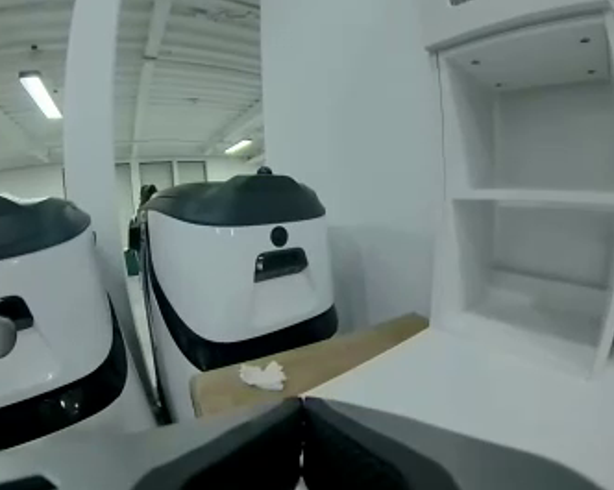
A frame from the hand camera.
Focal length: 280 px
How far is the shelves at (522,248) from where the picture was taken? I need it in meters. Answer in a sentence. The estimated depth of the shelves at (522,248) from the camera is 0.549 meters.
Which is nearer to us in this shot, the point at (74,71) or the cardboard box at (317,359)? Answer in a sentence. Comparing the point at (74,71) and the cardboard box at (317,359), the smaller distance from the camera belongs to the cardboard box at (317,359).
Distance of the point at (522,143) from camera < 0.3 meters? Nope.
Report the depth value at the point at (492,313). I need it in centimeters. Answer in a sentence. The point at (492,313) appears at a camera distance of 52.0 centimeters.
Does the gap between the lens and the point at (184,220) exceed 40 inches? Nope.
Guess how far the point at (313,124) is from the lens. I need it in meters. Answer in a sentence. Looking through the camera, the point at (313,124) is about 1.149 meters away.
